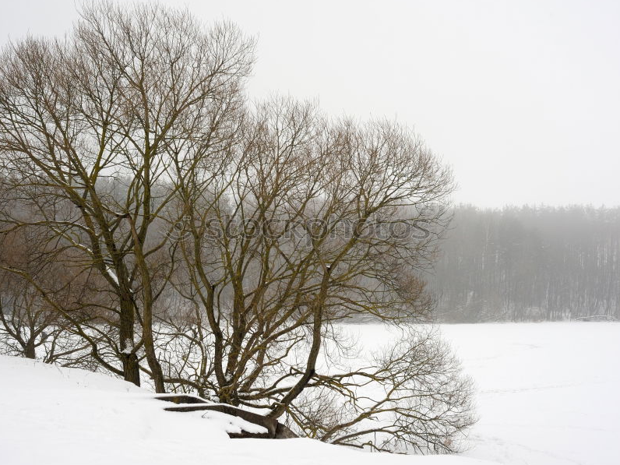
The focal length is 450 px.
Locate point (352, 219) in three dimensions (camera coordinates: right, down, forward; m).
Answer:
(1.12, -0.35, 12.01)

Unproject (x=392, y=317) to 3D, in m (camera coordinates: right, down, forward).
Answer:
(2.12, 2.17, 11.64)

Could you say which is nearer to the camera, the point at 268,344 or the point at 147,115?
the point at 147,115

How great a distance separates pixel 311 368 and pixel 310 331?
5.09 ft

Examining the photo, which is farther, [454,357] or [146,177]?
[454,357]

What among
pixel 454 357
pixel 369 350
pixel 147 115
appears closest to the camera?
pixel 147 115

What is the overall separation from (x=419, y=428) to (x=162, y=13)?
1338 cm

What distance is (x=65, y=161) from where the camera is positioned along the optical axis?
11393 mm

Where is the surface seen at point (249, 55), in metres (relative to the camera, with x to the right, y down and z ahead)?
(-1.58, -4.63, 11.80)

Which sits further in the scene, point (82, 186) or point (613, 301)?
point (613, 301)

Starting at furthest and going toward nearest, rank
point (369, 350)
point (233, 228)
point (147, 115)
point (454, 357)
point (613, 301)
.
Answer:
1. point (613, 301)
2. point (369, 350)
3. point (454, 357)
4. point (233, 228)
5. point (147, 115)

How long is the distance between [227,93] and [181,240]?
4019 mm

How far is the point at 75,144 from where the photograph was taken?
36.9 feet

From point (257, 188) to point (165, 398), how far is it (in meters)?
5.73

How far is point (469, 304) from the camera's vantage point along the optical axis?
64156mm

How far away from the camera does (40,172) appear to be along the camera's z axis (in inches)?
426

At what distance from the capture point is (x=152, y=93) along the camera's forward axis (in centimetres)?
1078

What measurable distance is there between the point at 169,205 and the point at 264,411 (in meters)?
7.68

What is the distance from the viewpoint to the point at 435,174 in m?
11.6

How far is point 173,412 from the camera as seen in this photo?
7.45 metres

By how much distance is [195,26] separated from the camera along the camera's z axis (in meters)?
11.2

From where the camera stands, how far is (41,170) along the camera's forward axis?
1040 cm

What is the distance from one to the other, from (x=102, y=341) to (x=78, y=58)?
7087mm
